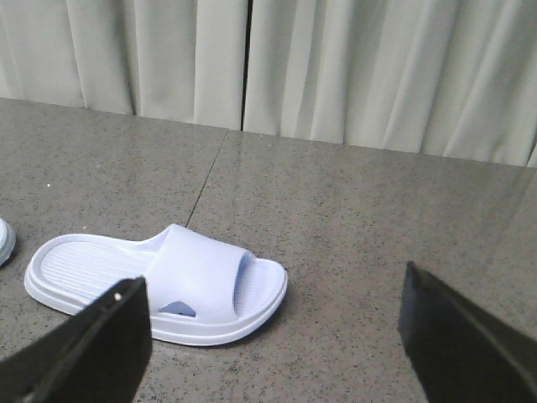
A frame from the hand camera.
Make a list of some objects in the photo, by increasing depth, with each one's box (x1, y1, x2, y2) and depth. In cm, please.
1. white slipper: [24, 224, 288, 346], 35.7 cm
2. white curtain: [0, 0, 537, 166], 69.1 cm

